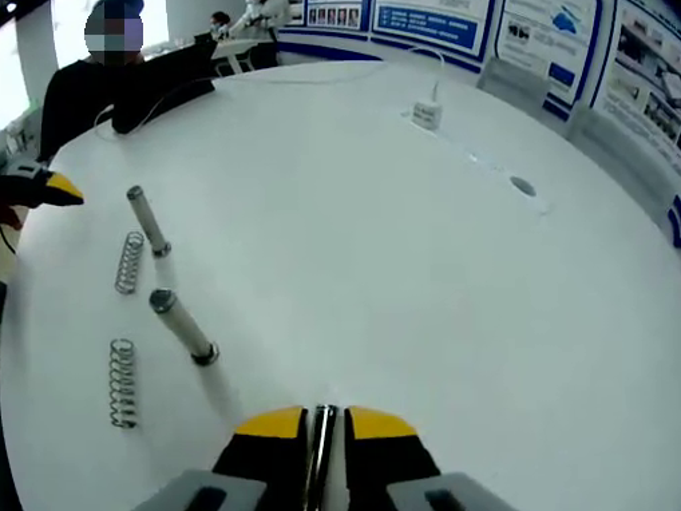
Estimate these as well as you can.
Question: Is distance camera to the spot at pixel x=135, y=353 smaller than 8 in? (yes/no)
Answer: Yes

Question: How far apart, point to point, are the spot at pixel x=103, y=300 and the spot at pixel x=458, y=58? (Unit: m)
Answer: 2.415

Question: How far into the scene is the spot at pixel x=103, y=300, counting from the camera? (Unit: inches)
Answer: 5.9

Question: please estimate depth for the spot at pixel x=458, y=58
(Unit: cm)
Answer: 164.1

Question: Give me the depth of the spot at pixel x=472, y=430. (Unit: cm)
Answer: 11.9

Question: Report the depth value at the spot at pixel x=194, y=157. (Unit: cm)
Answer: 28.1

